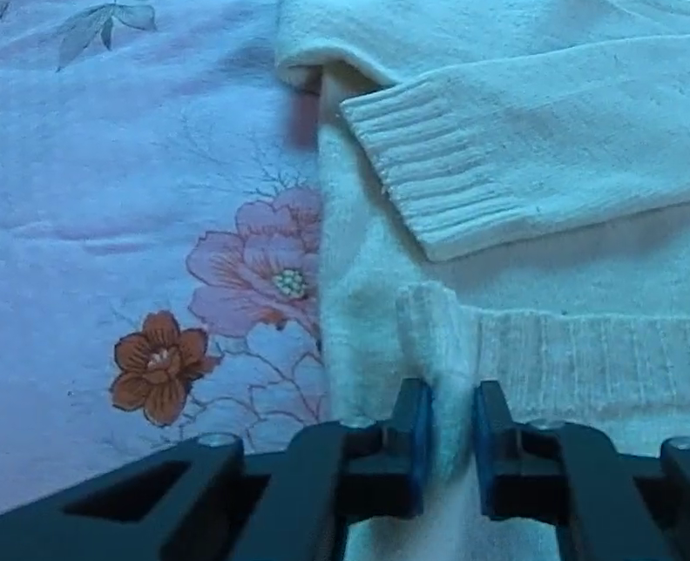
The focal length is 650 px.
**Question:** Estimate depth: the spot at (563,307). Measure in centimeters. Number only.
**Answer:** 19

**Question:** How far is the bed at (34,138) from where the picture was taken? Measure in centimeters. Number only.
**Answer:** 24

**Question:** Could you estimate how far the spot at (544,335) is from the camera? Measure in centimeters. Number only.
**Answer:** 17

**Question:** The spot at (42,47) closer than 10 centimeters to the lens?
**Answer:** no

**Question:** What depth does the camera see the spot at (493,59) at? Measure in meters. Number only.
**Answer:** 0.26

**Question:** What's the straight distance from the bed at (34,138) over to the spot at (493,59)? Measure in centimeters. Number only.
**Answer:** 19

